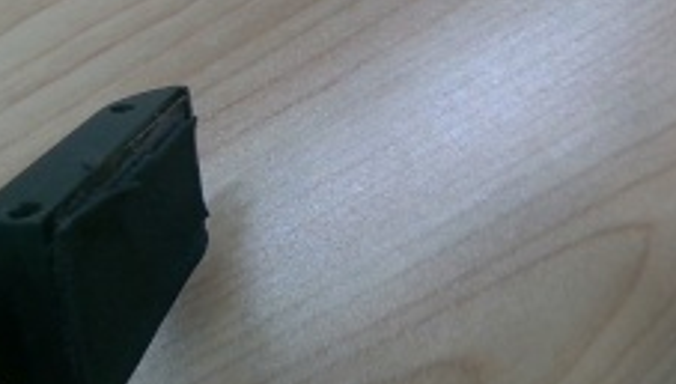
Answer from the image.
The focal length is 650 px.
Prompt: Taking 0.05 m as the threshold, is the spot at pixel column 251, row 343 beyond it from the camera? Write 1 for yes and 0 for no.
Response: 1

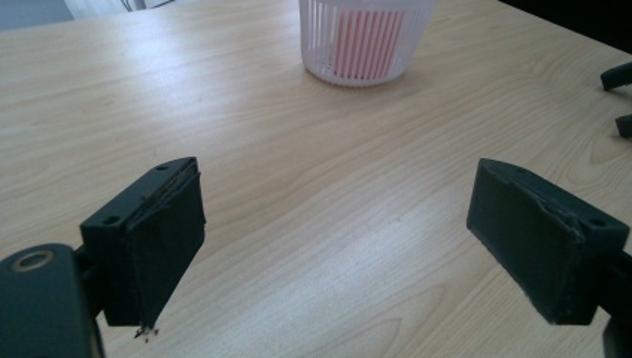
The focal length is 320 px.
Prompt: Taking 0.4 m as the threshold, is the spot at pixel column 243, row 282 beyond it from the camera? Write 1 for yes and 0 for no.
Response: 0

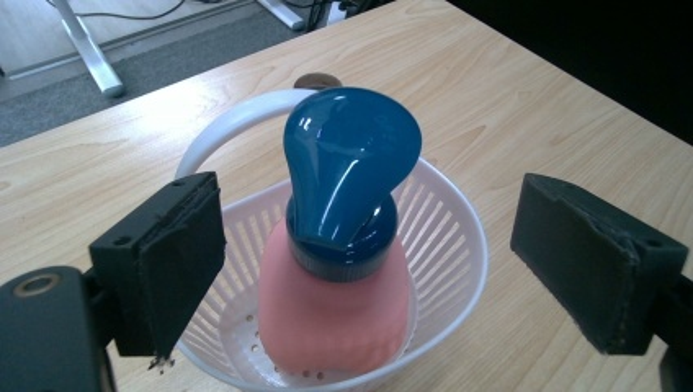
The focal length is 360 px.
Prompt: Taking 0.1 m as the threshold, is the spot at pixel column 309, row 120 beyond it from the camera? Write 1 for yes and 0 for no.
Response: 0

